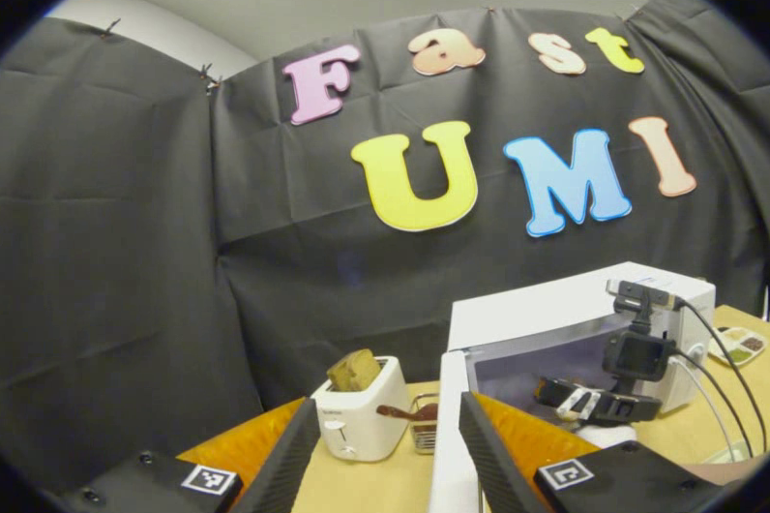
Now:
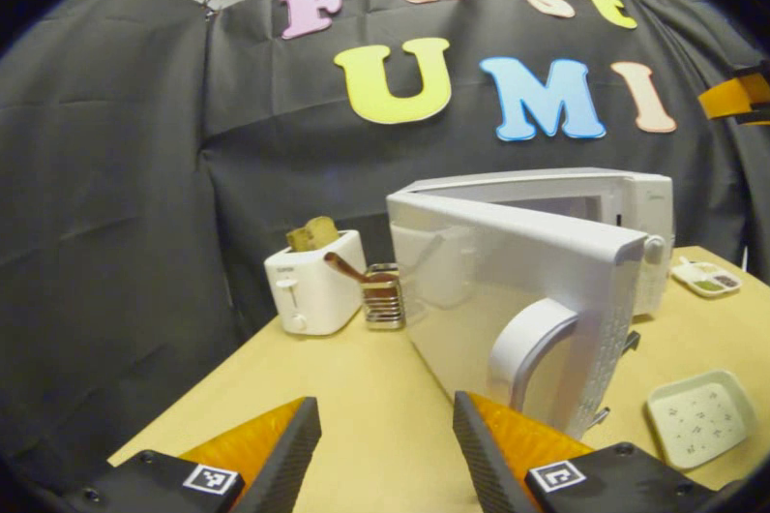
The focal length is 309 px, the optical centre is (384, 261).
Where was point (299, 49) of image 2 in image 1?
[311, 139]
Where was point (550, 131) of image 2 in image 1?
[579, 218]
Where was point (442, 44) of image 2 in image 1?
[463, 128]
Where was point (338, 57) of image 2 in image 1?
[354, 151]
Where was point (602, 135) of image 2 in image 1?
[628, 211]
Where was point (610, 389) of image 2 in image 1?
hidden
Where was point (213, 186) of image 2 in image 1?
[234, 298]
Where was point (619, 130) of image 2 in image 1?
[643, 200]
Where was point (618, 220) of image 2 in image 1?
[664, 334]
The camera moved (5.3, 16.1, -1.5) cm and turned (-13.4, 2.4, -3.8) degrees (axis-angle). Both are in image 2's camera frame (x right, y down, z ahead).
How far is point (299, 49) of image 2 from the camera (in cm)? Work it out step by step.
Match in image 1: (311, 139)
Lens distortion: too large to triangulate
Depth by eye ≈ 79.5 cm
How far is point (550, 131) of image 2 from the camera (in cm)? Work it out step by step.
Match in image 1: (579, 218)
Lens distortion: too large to triangulate
Depth by eye ≈ 76.3 cm
